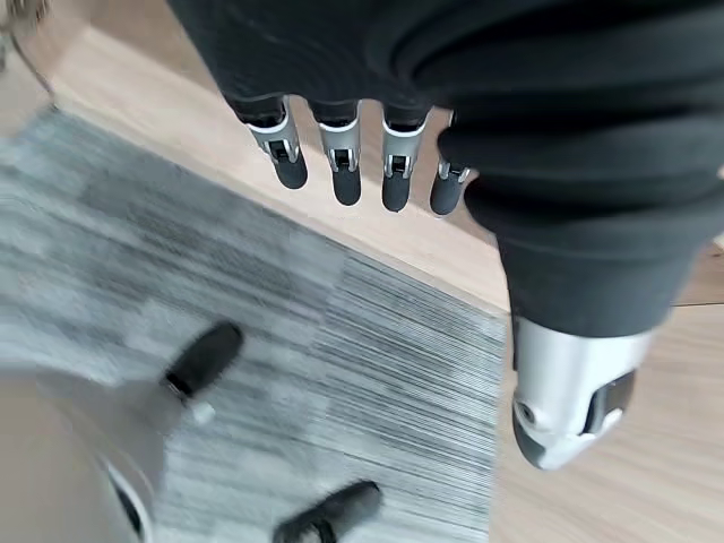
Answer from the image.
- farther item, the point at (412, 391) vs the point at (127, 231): point at (412, 391)
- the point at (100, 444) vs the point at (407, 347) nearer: point at (100, 444)
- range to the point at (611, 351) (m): 0.067
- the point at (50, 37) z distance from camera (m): 0.425
